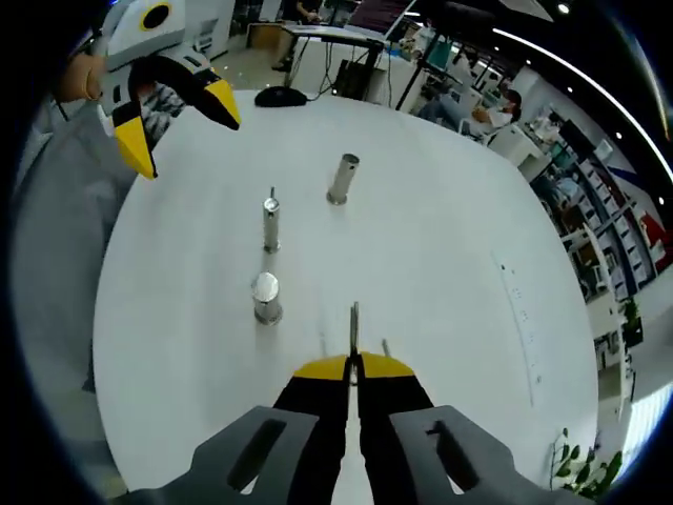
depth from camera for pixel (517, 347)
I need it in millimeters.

About 252 mm.

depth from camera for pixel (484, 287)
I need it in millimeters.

About 285 mm.

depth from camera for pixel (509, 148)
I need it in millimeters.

About 2288 mm.

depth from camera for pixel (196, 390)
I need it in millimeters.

About 130 mm.

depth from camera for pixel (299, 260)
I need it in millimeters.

About 221 mm.

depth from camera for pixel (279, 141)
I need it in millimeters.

About 305 mm.

